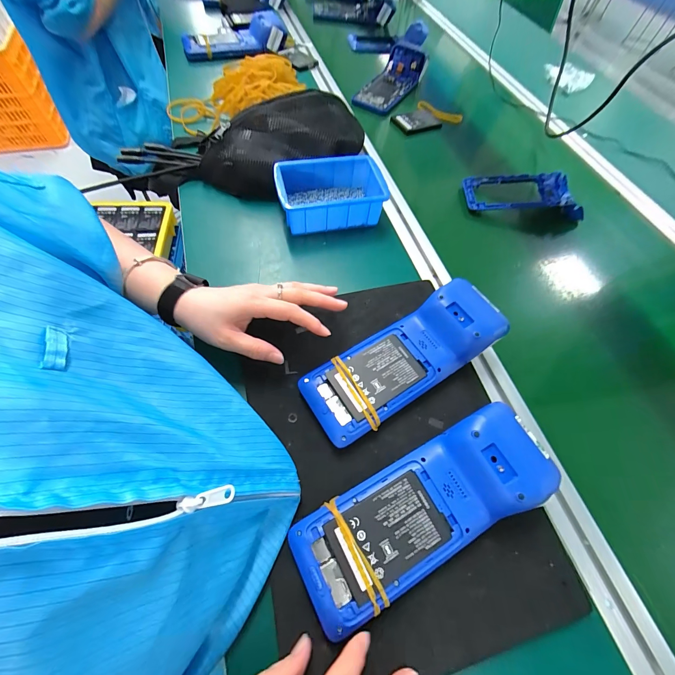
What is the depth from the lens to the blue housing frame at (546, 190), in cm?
52.4
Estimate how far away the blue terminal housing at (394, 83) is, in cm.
70.2
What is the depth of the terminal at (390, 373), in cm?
32.2
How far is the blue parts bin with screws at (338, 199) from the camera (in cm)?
45.2
